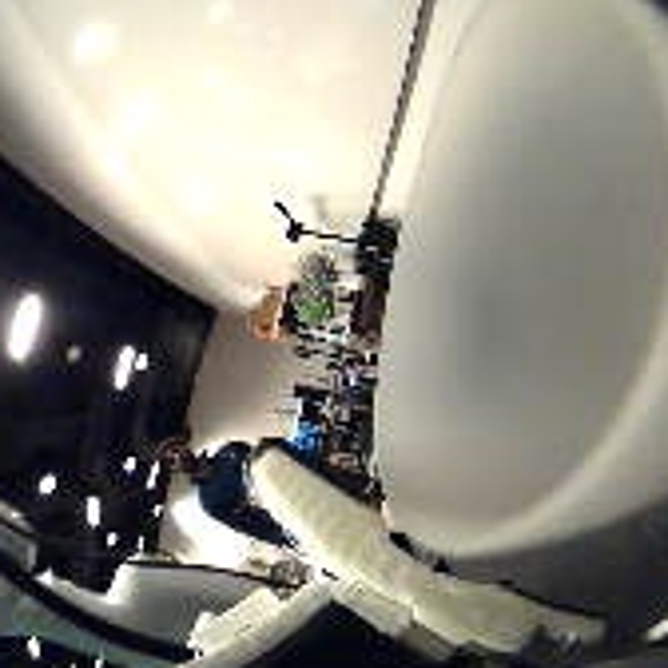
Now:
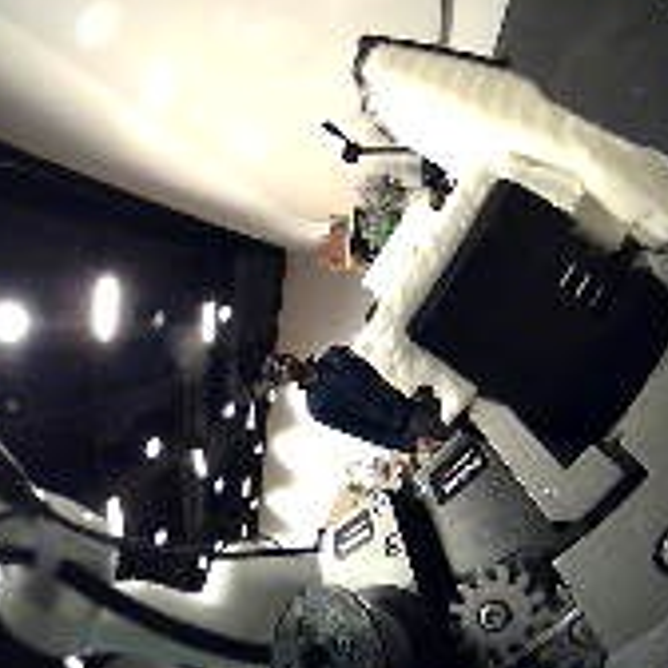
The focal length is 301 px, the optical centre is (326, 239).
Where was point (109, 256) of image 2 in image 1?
[40, 272]
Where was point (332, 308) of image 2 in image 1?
[250, 377]
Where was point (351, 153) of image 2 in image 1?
[294, 232]
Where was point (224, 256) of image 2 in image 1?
[153, 303]
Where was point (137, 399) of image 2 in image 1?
[39, 430]
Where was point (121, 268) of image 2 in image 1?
[48, 288]
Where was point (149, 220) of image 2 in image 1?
[85, 248]
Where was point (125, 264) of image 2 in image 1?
[53, 285]
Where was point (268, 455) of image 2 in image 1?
[166, 517]
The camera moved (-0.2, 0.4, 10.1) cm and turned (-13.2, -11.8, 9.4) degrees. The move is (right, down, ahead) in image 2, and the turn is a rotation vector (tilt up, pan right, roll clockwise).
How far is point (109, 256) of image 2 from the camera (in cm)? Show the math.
Same point in image 1: (40, 272)
Lens distortion: too large to triangulate
Depth ≈ 331.0 cm
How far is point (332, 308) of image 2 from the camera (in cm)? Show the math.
Same point in image 1: (250, 377)
Lens distortion: too large to triangulate
Depth ≈ 703.5 cm
